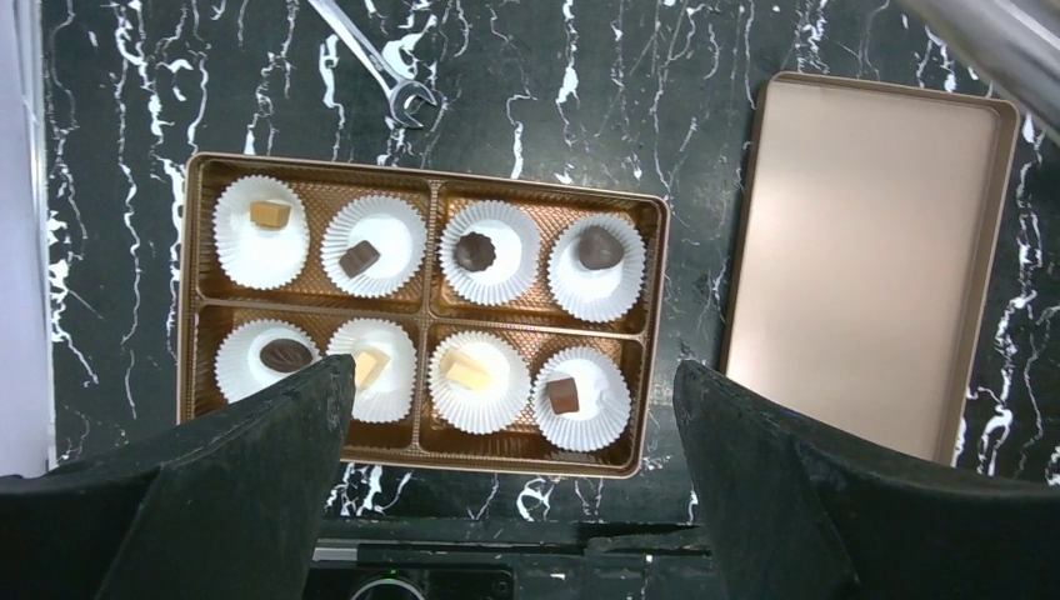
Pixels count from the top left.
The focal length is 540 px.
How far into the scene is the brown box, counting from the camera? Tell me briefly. Roughly 360 millimetres.
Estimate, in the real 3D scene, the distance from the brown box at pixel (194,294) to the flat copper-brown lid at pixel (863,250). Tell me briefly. 500 millimetres or so.
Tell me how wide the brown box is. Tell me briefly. I'd say 202 millimetres.
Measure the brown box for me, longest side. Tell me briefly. 322 millimetres or so.
